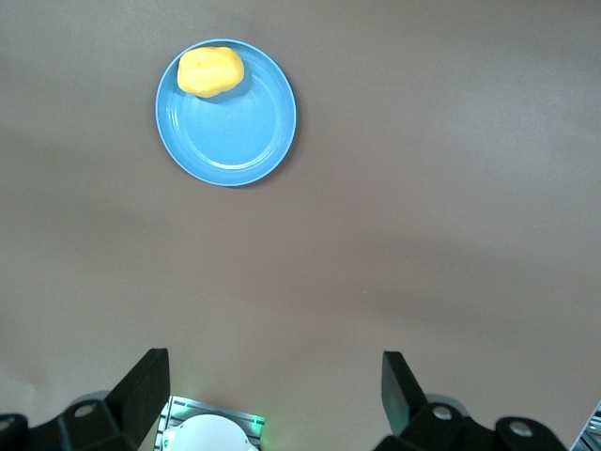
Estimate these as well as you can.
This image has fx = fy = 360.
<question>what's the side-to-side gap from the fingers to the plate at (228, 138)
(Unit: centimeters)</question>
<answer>left: 9.5</answer>
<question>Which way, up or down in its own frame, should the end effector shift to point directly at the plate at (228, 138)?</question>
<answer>up</answer>
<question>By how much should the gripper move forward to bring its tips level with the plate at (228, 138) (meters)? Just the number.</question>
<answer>0.393</answer>
